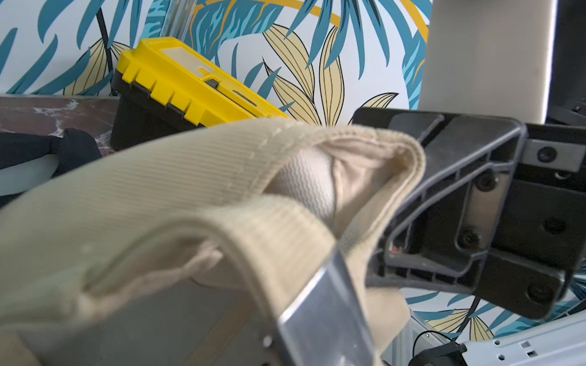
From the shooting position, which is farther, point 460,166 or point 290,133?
point 460,166

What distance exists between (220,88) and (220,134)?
47.9 cm

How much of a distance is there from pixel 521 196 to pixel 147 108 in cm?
48.4

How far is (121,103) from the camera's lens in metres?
0.47

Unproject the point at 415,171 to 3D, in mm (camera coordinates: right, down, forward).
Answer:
(33, -3, 79)

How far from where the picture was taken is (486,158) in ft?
0.32

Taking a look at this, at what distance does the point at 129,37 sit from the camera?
25.24 inches

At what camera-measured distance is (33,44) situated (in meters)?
0.49

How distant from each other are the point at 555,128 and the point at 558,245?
0.04 metres

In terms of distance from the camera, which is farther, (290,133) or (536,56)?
(536,56)

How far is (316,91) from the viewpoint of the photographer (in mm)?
637

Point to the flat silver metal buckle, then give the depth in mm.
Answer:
[324, 353], 51 mm

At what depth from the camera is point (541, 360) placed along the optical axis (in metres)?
0.30

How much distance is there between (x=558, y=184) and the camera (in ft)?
0.36

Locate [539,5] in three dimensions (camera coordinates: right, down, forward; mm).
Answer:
(83, -55, 102)

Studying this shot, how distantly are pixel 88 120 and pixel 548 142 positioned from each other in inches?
25.27

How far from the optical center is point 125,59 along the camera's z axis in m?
0.44

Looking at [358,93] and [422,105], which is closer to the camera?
[422,105]
